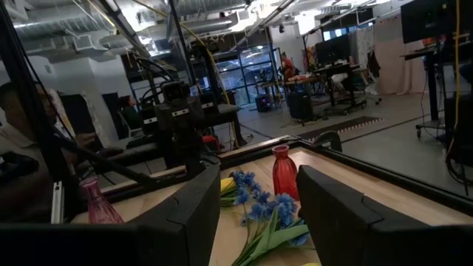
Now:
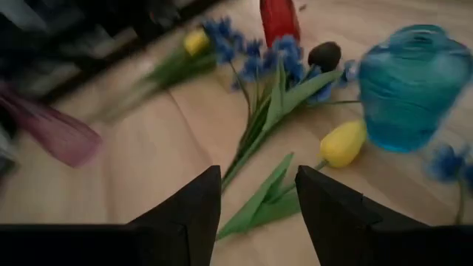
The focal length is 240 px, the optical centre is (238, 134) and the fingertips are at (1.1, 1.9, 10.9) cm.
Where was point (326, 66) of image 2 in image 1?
[306, 220]
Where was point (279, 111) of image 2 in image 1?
[265, 245]
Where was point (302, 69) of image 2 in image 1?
[291, 219]
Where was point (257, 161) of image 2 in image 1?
out of view
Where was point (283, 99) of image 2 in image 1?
[270, 237]
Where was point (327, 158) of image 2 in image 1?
out of view
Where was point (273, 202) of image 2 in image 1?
out of view
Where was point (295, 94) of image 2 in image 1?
[279, 234]
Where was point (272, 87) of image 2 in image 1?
[265, 227]
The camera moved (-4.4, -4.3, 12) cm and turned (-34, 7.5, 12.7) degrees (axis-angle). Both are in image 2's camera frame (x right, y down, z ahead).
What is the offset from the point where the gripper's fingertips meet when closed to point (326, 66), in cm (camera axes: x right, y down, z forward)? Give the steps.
Same point in image 1: (306, 220)
Lens distortion: small
Corrected for the turn = (306, 220) rotated by (34, -7.5, -12.7) degrees = (272, 60)
Shift in x = 272 − 326 = -54 px
Pixels from centre = 272 − 238 = 34 px
Depth = (focal length × move right − pixels from centre × move ahead) ÷ shift = (240 × (-4.4) − 34 × 12) ÷ (-54) = (-1056 − 408) ÷ (-54) = -1464 ÷ (-54) = 27.1 cm
Right of the camera = (x − centre x) × depth ÷ focal length = (326 − 238) × 27.1 ÷ 240 = 9.9 cm
Down from the camera = (y − centre y) × depth ÷ focal length = (66 − 134) × 27.1 ÷ 240 = -7.7 cm
Offset = (right, down, depth) − fingertips = (9.9, -7.7, 27.1) − (1.1, 1.9, 10.9) = (8.8, -9.6, 16.2) cm
Between the fingers? no
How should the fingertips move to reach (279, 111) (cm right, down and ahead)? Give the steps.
Same point in image 1: (265, 245)
Lens distortion: small
Corrected for the turn = (265, 245) rotated by (34, -7.5, -12.7) degrees = (238, 91)
Shift in x = 238 − 279 = -41 px
Pixels from centre = 238 − 238 = 0 px
Depth = (focal length × move right − pixels from centre × move ahead) ÷ shift = (240 × (-4.4) − 0 × 12) ÷ (-41) = (-1056 − 0) ÷ (-41) = -1056 ÷ (-41) = 25.8 cm
Right of the camera = (x − centre x) × depth ÷ focal length = (279 − 238) × 25.8 ÷ 240 = 4.4 cm
Down from the camera = (y − centre y) × depth ÷ focal length = (111 − 134) × 25.8 ÷ 240 = -2.5 cm
Offset = (right, down, depth) − fingertips = (4.4, -2.5, 25.8) − (1.1, 1.9, 10.9) = (3.3, -4.4, 14.9) cm
Between the fingers? no
